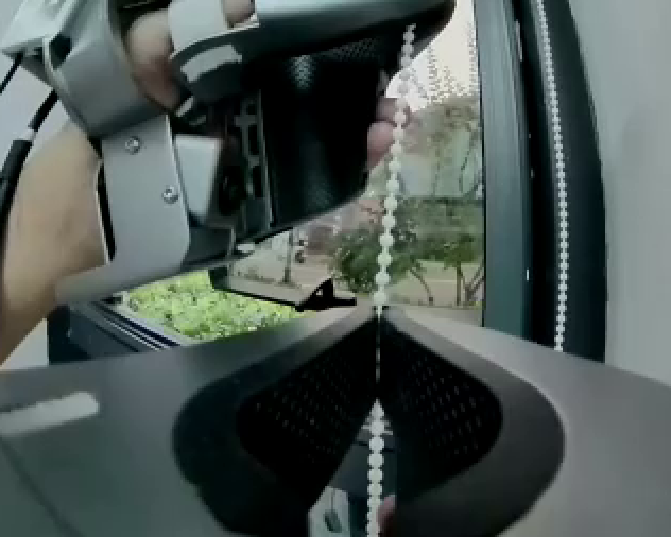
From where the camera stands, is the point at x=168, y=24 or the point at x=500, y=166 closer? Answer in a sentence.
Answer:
Of the point at x=168, y=24 and the point at x=500, y=166, the shallower in depth is the point at x=168, y=24.
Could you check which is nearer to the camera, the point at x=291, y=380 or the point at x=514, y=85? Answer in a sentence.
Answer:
Between the point at x=514, y=85 and the point at x=291, y=380, the nearer to the camera turns out to be the point at x=291, y=380.
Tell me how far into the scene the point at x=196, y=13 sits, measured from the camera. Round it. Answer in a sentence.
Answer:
The depth of the point at x=196, y=13 is 3 inches.
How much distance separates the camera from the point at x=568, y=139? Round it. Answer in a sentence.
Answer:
Relative to the camera, the point at x=568, y=139 sits at a depth of 7 inches.
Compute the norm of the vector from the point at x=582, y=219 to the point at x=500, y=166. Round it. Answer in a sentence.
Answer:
In the real scene, the point at x=582, y=219 and the point at x=500, y=166 are separated by 3 inches, point to point.
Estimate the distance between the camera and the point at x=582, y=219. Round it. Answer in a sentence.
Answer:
The estimated depth of the point at x=582, y=219 from the camera is 7 inches.
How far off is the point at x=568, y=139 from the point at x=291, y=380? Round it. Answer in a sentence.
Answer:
The point at x=568, y=139 lies at a distance from the point at x=291, y=380 of about 9 inches.
